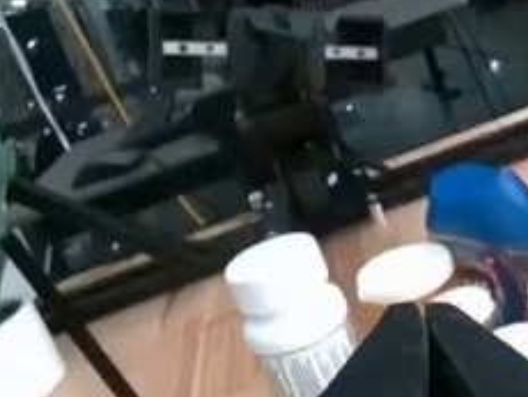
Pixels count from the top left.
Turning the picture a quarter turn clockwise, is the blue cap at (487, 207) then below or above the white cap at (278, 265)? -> Below
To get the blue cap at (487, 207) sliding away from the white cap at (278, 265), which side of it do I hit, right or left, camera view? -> Left
